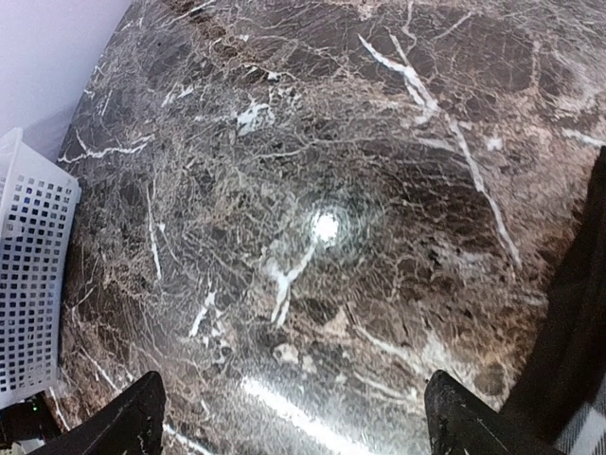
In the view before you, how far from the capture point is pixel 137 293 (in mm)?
251

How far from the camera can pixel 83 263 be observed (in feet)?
1.019

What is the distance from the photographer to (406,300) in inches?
5.95

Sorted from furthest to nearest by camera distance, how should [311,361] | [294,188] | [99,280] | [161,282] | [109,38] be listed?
[109,38]
[99,280]
[161,282]
[294,188]
[311,361]

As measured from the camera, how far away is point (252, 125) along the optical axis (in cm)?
21.8

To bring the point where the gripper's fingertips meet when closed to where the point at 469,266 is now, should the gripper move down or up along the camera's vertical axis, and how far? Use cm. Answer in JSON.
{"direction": "up", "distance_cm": 3.3}

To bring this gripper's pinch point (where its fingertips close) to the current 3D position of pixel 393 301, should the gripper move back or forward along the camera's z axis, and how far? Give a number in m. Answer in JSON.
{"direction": "forward", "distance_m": 0.061}

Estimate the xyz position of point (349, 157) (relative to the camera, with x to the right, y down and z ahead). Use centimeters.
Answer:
(3.1, -4.0, 17.9)

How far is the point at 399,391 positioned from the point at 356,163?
123 millimetres

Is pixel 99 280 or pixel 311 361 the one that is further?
pixel 99 280

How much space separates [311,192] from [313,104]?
59 millimetres

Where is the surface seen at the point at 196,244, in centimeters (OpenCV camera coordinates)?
(-7.0, 1.1, 22.5)

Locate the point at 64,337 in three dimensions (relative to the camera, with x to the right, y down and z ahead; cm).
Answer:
(-28.8, 13.7, 32.0)

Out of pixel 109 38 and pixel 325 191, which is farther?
pixel 109 38

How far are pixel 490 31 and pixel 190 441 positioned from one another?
0.345 metres

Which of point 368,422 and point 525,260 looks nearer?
point 525,260

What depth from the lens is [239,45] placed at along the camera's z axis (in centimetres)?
24.3

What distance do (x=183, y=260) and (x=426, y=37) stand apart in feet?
0.740

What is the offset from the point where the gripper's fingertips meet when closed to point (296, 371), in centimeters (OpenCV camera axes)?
(0.1, 2.9, 7.9)

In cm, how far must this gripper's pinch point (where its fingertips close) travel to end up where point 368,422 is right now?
8.3

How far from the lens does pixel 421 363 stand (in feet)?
0.464

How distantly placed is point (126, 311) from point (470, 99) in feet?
0.999

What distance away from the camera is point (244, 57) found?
237 mm

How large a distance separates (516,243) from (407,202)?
0.060 m

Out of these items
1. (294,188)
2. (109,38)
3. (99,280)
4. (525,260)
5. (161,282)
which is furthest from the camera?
(109,38)

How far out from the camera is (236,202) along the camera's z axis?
0.213 meters

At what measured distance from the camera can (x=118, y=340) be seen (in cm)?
25.8
